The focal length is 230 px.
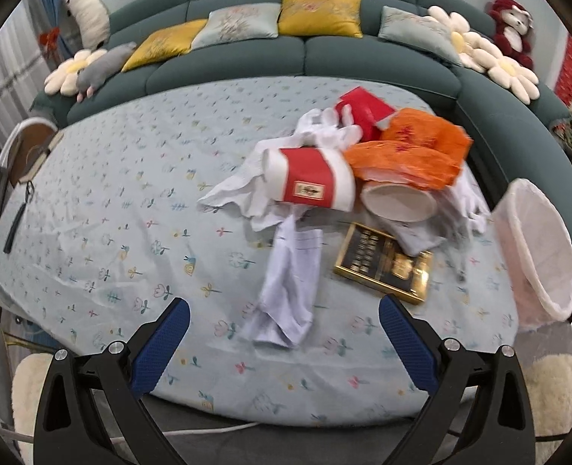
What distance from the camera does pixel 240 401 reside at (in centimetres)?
15.4

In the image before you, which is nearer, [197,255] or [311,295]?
[311,295]

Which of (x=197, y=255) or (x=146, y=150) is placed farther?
(x=146, y=150)

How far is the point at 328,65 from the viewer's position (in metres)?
0.697

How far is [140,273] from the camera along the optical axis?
216 millimetres

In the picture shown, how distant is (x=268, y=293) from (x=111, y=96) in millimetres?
1233

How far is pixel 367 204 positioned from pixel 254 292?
142 millimetres

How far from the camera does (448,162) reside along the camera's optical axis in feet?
0.567

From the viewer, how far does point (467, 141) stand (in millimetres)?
190

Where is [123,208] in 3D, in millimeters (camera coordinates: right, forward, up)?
(-224, 264, 32)

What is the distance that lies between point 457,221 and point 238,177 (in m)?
0.259

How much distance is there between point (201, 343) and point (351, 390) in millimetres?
136

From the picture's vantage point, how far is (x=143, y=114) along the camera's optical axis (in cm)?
40.6

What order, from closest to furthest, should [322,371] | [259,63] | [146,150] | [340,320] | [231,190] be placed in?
[322,371], [340,320], [231,190], [146,150], [259,63]

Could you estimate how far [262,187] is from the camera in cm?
25.8

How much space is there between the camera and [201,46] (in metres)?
0.766

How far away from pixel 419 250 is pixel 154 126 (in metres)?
0.480

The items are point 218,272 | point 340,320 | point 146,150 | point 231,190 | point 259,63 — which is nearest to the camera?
point 340,320

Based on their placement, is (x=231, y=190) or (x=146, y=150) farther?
(x=146, y=150)

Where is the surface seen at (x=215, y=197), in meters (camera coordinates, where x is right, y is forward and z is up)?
(-0.081, 0.256, 0.040)

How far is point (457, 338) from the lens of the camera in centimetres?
16.6

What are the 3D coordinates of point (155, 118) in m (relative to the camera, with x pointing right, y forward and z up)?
(-0.273, 0.387, 0.236)

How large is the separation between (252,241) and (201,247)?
0.054m
